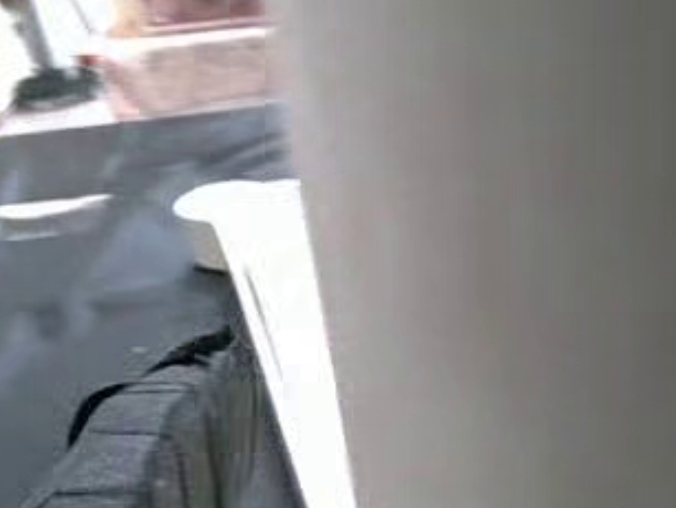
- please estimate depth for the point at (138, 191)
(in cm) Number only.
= 72.1
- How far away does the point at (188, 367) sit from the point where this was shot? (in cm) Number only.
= 9.6
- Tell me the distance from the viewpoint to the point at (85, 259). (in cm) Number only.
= 61.0
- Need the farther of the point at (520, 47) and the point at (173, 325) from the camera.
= point at (173, 325)
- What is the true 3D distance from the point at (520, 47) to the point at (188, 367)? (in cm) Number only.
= 6.3
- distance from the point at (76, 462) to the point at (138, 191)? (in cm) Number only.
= 66.1
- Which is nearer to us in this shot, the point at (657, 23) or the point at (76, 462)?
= point at (657, 23)
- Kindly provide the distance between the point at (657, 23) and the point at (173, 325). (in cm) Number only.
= 48.0
